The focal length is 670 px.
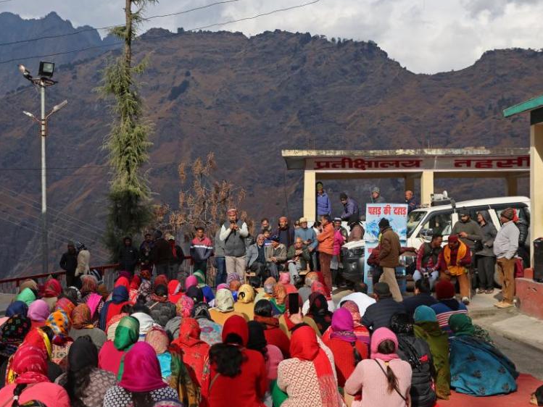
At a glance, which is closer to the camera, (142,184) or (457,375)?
(457,375)

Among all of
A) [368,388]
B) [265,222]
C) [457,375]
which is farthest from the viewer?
[265,222]

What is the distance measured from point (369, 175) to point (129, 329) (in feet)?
64.2

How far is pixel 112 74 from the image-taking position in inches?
924

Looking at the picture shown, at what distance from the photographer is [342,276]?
1644 centimetres

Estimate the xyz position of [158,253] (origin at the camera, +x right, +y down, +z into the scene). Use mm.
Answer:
(-2852, 1270, 16839)

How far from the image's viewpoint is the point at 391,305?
8447mm

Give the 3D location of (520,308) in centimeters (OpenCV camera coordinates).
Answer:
(484, 204, 1327)

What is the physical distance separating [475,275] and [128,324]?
10.4m

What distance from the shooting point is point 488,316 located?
1326 cm

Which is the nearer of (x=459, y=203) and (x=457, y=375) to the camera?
(x=457, y=375)

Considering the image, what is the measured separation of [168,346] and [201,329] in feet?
5.20

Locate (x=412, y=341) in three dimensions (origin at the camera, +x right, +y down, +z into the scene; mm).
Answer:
(1529, 1497, 7342)

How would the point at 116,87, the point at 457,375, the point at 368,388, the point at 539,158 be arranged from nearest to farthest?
the point at 368,388 < the point at 457,375 < the point at 539,158 < the point at 116,87

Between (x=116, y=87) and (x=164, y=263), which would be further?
(x=116, y=87)

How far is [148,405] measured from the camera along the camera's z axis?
16.0 feet

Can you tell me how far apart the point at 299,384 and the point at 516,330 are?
7.02 m

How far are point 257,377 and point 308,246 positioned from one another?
994 cm

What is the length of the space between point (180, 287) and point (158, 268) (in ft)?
10.6

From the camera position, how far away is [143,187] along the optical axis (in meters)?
23.5

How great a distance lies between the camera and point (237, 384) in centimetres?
609

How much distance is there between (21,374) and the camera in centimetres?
529

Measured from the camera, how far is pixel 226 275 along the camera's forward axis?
53.8ft
